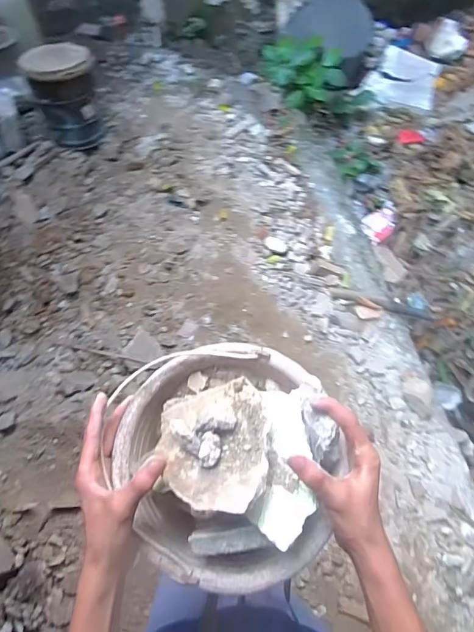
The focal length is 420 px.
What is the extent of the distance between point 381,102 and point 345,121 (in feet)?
0.764

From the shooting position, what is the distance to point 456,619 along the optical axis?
130.0 centimetres

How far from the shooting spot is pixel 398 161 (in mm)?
2258

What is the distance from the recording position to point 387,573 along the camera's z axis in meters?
0.385

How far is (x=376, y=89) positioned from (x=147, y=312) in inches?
75.06

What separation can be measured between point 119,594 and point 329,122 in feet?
8.171

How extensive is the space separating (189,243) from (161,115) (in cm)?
79.8

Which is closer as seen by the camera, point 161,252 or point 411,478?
point 411,478

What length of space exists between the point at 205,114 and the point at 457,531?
6.776ft

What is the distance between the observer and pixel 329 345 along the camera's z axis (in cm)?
163.6

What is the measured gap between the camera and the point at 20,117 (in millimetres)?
1971

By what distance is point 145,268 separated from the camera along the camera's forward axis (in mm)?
1758

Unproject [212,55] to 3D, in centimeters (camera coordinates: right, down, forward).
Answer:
(-14.1, -149.1, 242.4)

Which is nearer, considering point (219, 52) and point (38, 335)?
point (38, 335)

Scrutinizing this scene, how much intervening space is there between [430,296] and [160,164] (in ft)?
4.606

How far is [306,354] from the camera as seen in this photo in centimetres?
161.5

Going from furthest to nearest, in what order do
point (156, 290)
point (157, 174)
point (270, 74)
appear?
point (270, 74) > point (157, 174) > point (156, 290)

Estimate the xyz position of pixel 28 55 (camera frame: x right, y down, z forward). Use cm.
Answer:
(-89.6, -112.2, 182.4)

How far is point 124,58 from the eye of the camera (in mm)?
2304

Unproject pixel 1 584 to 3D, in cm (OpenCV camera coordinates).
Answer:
(-66.7, 76.0, 119.9)

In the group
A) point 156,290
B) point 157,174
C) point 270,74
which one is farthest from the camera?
point 270,74

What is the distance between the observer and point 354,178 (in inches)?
85.85

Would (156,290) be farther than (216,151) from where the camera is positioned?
No
